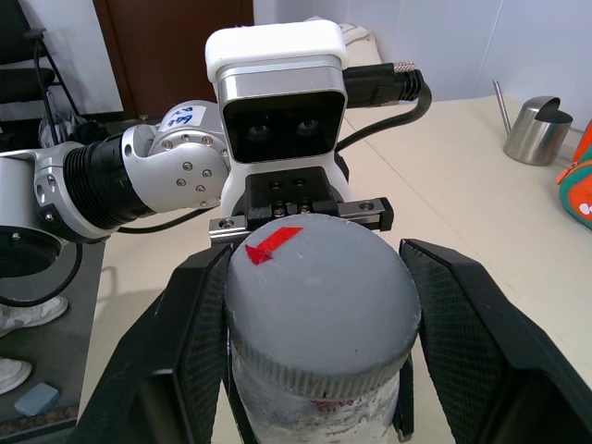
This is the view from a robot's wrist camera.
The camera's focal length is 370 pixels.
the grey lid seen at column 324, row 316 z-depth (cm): 8.0
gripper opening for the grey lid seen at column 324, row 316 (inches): 1.8
